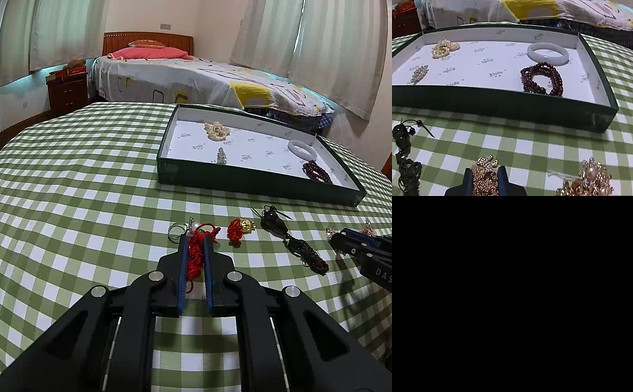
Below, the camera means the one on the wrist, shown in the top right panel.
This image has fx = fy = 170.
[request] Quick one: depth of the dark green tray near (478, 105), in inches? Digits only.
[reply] 6
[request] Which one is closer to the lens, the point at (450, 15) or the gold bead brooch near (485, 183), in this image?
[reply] gold bead brooch near (485, 183)
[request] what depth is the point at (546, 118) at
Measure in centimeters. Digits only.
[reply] 16
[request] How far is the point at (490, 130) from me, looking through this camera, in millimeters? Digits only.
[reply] 155
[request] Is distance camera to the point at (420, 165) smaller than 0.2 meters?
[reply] yes
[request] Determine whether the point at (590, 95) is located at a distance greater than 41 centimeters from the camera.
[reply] no
